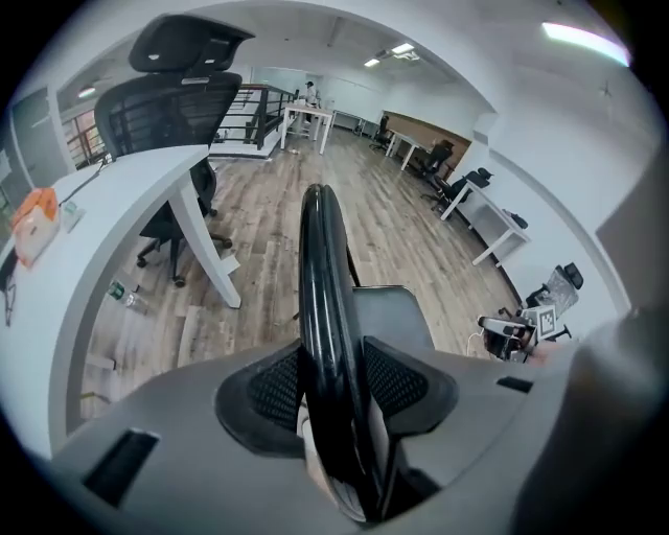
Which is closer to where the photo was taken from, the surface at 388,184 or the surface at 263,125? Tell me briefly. the surface at 263,125
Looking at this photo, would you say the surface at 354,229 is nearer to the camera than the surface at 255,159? yes
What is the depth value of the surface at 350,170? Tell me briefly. Approximately 239cm.
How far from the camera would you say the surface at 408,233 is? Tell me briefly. Depth: 167cm.
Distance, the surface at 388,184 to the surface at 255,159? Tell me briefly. About 214cm.
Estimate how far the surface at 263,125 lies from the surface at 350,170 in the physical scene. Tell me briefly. About 149cm, straight-line.
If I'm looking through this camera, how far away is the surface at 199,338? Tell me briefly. Depth: 59cm.
